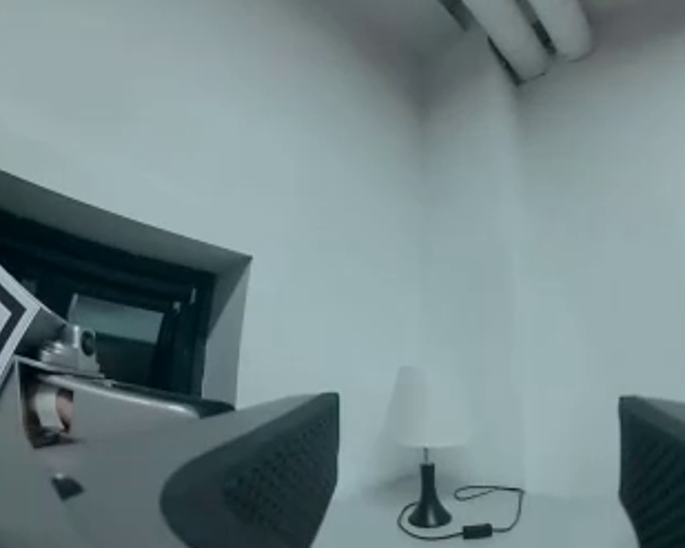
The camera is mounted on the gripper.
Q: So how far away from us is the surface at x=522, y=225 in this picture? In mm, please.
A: approx. 1004 mm
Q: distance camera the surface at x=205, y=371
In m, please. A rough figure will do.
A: approx. 1.00 m
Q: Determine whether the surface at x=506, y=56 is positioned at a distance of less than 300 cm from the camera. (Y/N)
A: Y
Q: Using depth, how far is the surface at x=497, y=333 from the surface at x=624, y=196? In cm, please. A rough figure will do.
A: approx. 64 cm
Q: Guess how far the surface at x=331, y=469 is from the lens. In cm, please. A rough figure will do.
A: approx. 9 cm
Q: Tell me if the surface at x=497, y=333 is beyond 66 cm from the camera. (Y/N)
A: Y
